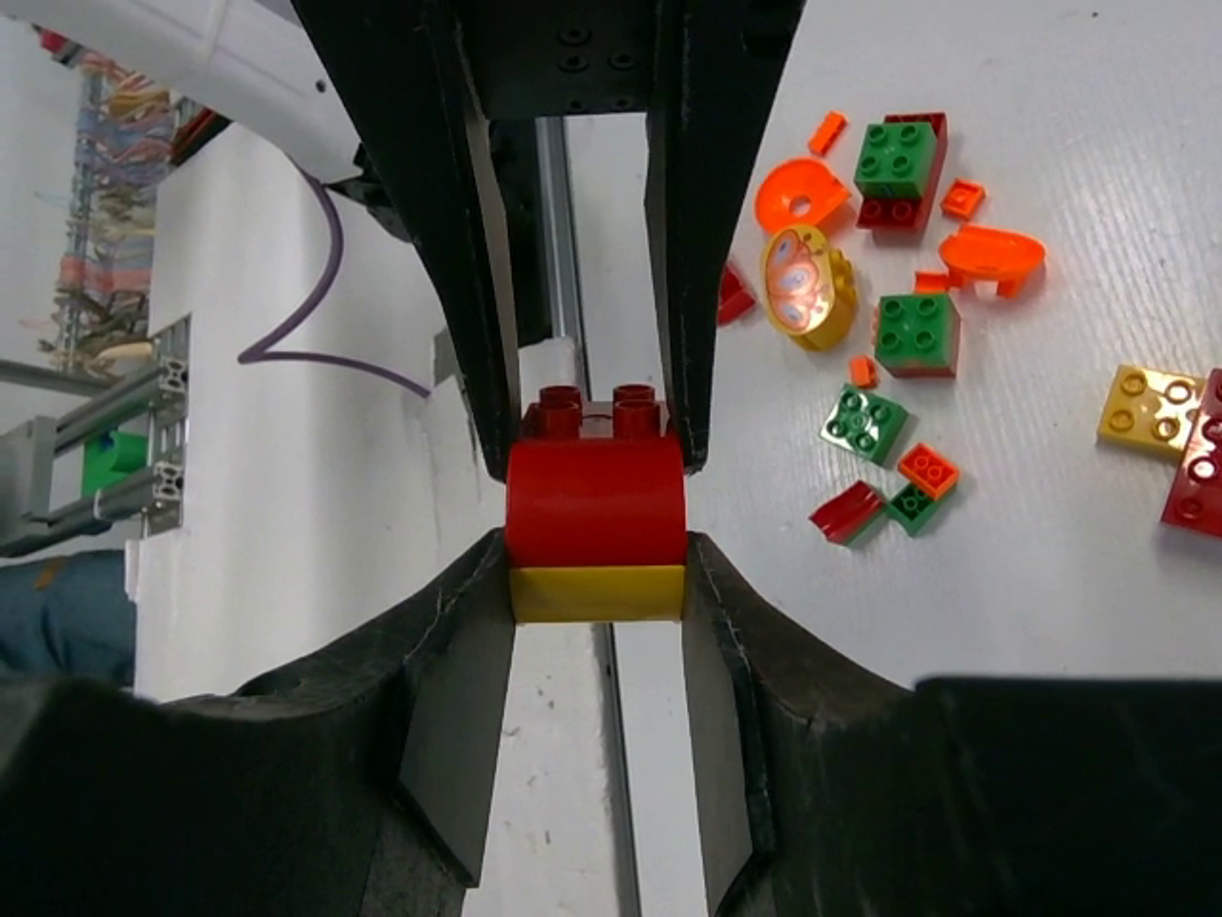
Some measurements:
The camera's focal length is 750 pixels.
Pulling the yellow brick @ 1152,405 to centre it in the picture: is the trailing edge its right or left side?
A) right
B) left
A) right
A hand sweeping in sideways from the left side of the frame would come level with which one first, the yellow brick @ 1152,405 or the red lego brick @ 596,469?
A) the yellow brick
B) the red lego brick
B) the red lego brick
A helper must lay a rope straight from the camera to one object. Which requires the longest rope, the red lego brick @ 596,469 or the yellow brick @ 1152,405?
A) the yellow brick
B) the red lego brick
A) the yellow brick
